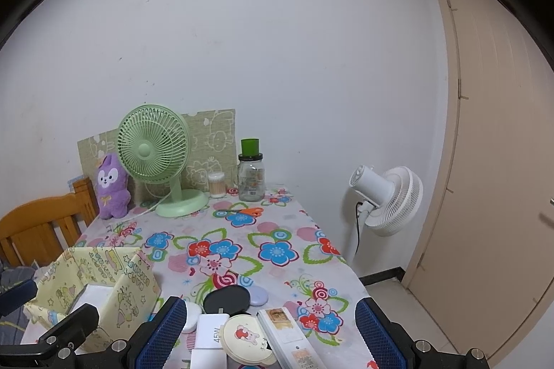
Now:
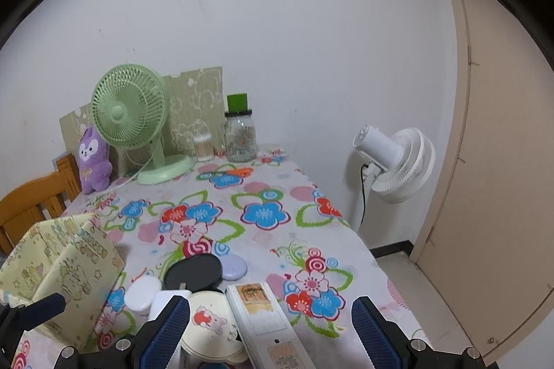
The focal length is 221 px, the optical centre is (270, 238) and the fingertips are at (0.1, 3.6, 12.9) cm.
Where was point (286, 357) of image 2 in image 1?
[305, 358]
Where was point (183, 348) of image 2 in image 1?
[228, 355]
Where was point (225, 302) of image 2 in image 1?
[256, 322]
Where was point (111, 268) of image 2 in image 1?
[152, 294]
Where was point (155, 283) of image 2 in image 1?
[196, 308]
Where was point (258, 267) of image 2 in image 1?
[276, 296]
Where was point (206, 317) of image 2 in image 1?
[244, 333]
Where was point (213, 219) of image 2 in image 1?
[235, 255]
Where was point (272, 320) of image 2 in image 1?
[293, 334]
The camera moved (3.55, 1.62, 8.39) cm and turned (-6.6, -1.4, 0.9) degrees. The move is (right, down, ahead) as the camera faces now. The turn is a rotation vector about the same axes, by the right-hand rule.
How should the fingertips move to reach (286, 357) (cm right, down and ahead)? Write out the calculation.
Match in image 1: (305, 358)
Lens distortion: too large to triangulate
Depth by eye ≈ 16.2 cm
Right of the camera ≈ 1.4 cm
Down from the camera ≈ 9.8 cm
From the fingertips = (right, down, depth) - fingertips = (1.4, 9.8, 16.2) - (0.1, 3.6, 12.9) = (1.3, 6.2, 3.3) cm
Between the fingers? no
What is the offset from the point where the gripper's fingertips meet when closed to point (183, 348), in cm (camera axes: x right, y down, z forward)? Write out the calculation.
Match in image 1: (228, 355)
Lens distortion: too large to triangulate
Depth by eye ≈ 16.8 cm
Right of the camera ≈ -7.7 cm
Down from the camera ≈ 9.8 cm
From the fingertips = (right, down, depth) - fingertips = (-7.7, 9.8, 16.8) - (0.1, 3.6, 12.9) = (-7.8, 6.2, 3.9) cm
Between the fingers? no
